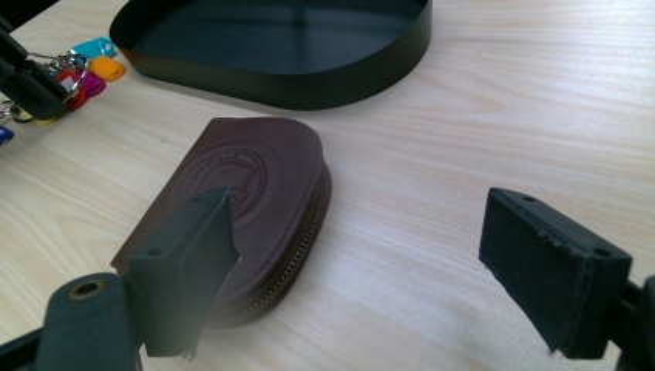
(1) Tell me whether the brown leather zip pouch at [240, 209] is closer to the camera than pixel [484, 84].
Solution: Yes
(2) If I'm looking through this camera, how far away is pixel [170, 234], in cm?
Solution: 7.1 cm
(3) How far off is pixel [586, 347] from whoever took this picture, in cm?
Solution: 6.8 cm
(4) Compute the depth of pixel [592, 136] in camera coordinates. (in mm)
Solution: 165 mm
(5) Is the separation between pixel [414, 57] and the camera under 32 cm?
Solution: Yes
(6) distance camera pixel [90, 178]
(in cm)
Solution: 23.4 cm
